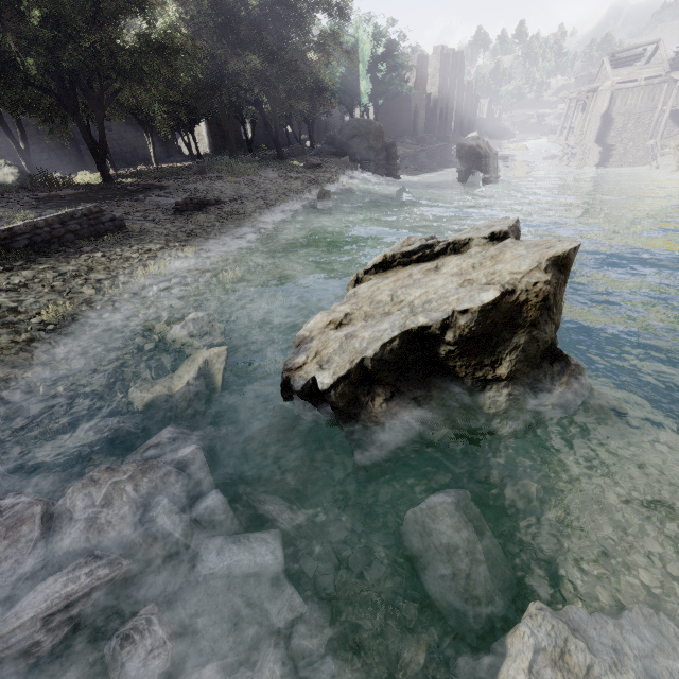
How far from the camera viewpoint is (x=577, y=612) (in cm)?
248

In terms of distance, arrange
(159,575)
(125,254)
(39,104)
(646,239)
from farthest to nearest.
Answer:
(39,104), (646,239), (125,254), (159,575)

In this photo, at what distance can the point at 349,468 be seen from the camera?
14.3 ft

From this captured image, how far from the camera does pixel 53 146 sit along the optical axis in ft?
77.0

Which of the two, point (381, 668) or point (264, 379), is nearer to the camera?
point (381, 668)

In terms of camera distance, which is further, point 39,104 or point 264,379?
point 39,104

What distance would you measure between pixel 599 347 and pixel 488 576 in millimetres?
5236

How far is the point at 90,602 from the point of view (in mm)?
2471

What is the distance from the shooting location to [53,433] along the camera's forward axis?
4.16 metres

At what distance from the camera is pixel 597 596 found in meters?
3.06

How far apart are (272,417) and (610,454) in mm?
4335

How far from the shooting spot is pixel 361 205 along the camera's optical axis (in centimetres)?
1542

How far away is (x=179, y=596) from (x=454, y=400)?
3194mm

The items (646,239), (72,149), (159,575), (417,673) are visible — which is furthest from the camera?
(72,149)

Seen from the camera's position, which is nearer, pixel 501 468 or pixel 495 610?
pixel 495 610

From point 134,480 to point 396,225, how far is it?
12.3 m

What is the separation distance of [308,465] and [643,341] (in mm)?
6228

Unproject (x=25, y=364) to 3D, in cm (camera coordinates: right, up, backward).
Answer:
(-432, -34, -468)

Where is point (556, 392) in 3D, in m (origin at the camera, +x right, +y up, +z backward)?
(2.41, -0.58, -3.77)

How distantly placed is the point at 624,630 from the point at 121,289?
8253 millimetres

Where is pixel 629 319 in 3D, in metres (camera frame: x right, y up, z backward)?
(6.05, 0.41, -7.07)

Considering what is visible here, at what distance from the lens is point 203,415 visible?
459 centimetres

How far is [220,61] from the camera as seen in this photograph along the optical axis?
1939cm
